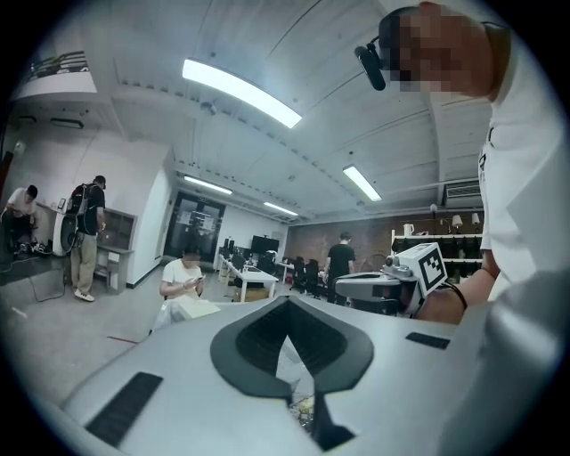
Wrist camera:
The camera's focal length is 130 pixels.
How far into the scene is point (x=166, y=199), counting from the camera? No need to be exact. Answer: ~116 in
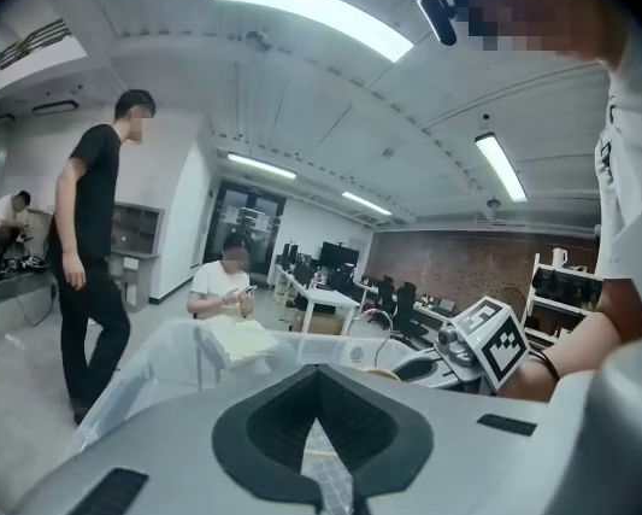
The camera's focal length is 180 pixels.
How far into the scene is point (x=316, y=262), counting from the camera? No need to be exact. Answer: ~195 in
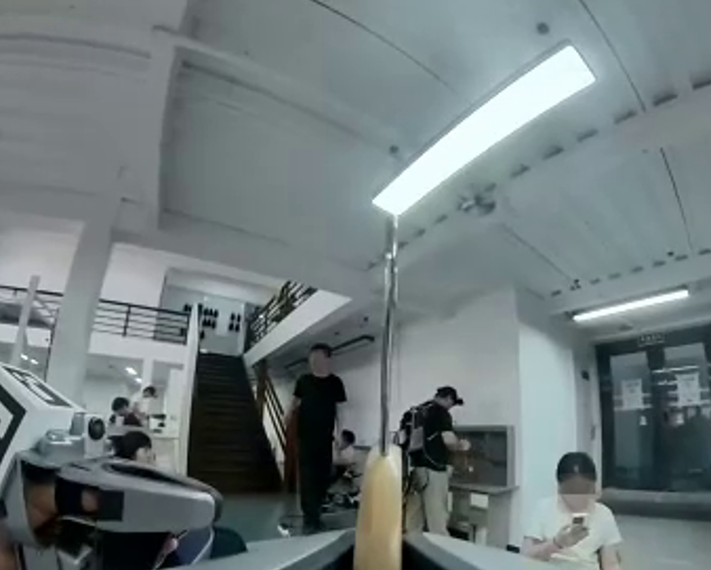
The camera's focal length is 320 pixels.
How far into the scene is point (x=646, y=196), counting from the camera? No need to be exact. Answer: ~72 in
